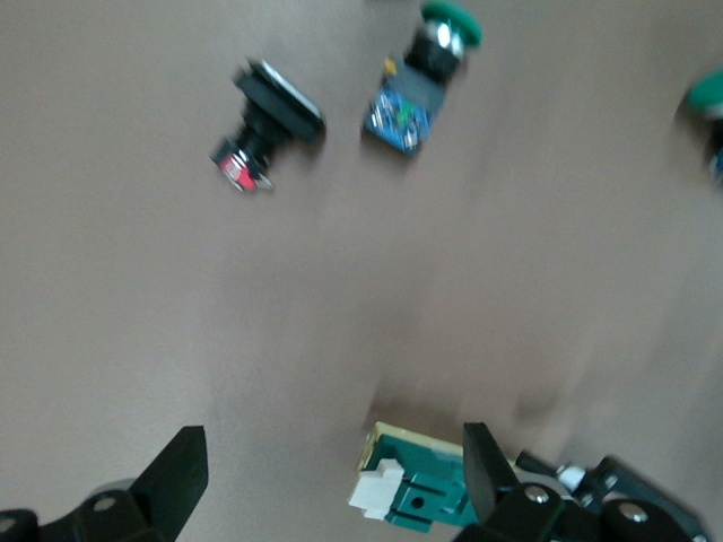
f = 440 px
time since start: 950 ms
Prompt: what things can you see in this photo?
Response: there are a few push-button style electrical parts, a teal and white block-like part, and black gripper fingers over a greyish surface.

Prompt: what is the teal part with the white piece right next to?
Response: it's right next to the black gripper finger on the right.

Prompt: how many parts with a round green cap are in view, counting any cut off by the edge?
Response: there are two, one near the top and one cut off at the right edge.

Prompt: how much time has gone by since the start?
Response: 950 ms have gone by since the start.

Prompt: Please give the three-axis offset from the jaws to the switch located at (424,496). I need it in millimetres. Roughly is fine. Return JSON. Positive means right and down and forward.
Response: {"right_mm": 49, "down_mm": 93, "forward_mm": 99}

